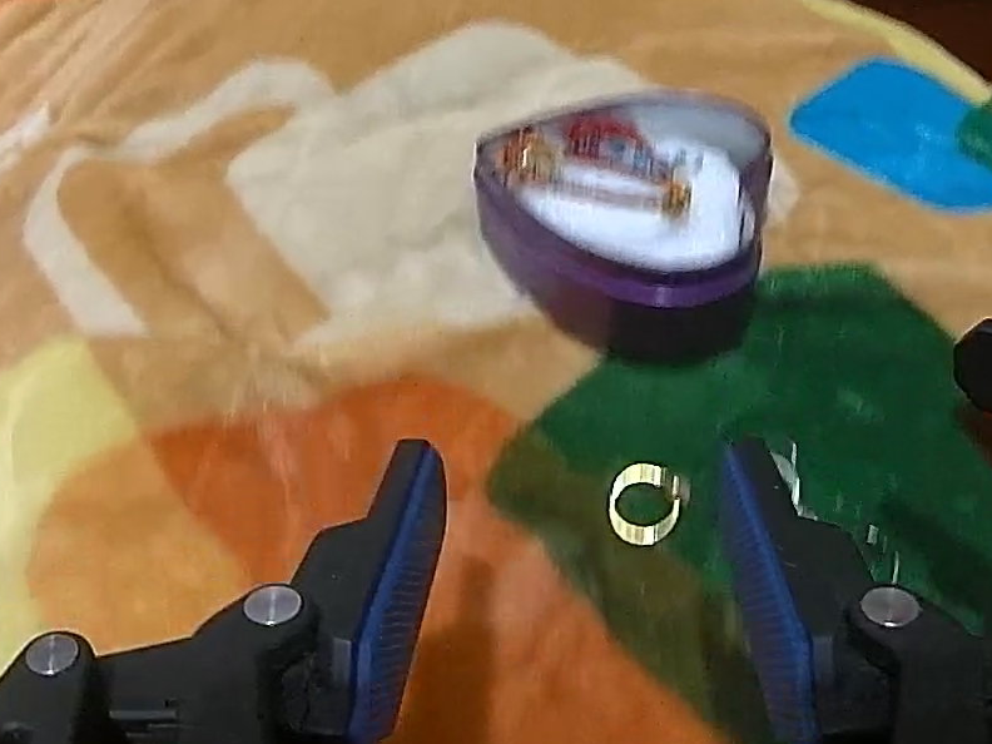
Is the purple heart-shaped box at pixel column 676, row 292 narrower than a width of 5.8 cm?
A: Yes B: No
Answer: B
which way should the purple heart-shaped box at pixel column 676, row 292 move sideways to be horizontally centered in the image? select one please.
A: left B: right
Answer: A
